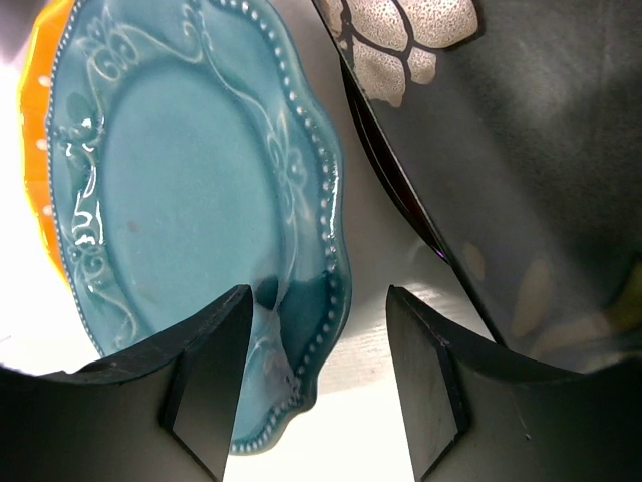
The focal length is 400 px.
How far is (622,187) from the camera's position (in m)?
0.100

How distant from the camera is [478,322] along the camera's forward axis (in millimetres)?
150

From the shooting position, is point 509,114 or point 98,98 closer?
point 509,114

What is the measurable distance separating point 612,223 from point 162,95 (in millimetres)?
167

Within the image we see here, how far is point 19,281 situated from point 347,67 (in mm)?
351

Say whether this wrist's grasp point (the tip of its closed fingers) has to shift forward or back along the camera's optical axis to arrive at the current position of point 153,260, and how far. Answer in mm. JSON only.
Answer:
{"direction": "forward", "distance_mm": 47}

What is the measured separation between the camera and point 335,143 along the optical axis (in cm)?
11.6

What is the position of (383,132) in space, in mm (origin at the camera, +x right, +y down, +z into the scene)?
(20, -32, 118)

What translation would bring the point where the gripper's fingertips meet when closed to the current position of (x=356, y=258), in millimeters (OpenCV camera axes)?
(17, -13, 20)

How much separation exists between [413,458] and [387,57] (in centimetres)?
11.4

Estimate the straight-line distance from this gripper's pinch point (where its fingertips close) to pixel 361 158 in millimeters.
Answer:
57

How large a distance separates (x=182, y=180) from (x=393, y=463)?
0.163m

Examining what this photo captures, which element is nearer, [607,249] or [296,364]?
[607,249]

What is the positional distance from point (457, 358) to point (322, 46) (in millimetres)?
128

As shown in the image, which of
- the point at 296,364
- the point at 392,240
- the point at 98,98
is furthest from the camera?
the point at 98,98

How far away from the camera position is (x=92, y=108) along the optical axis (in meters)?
0.191

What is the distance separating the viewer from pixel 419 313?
4.29 inches

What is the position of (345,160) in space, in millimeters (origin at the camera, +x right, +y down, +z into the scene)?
(11, -32, 161)

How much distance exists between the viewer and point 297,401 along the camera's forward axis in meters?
0.131

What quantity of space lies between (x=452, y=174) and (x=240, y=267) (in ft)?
0.296

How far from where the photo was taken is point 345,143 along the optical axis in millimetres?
159

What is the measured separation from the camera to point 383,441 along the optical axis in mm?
185

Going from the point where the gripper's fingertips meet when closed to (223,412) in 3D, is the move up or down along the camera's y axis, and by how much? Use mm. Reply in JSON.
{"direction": "down", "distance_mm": 27}

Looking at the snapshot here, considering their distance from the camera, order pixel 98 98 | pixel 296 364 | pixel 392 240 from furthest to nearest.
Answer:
pixel 98 98 → pixel 392 240 → pixel 296 364

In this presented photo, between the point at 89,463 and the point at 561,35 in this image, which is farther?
the point at 561,35

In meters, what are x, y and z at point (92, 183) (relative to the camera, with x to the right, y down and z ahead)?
(-0.119, -0.030, 0.208)

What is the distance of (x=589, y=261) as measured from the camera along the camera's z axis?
10.4 centimetres
